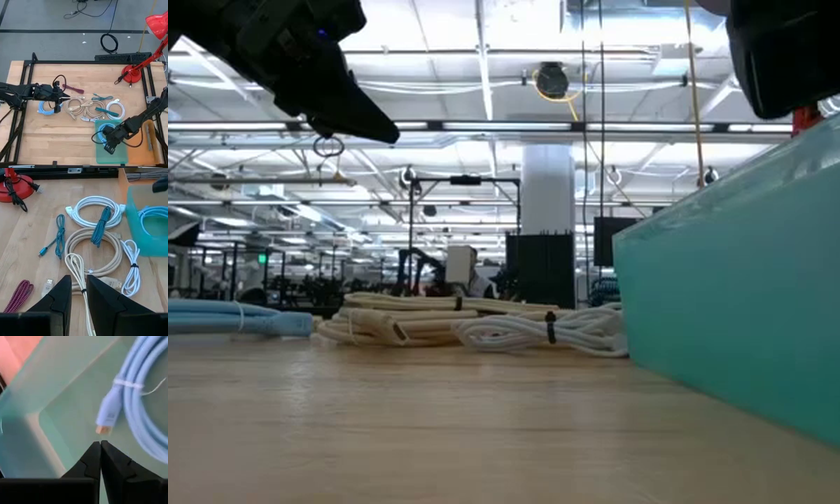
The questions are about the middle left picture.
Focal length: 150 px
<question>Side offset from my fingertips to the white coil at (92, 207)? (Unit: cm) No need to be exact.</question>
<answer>It's 7cm to the right.</answer>
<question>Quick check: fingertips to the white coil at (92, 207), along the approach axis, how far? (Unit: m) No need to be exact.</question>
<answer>About 0.37m, forward only.</answer>
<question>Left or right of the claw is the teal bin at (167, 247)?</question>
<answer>Hmm, right.</answer>
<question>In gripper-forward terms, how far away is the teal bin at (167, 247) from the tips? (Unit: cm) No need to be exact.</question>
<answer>It's 18cm.</answer>
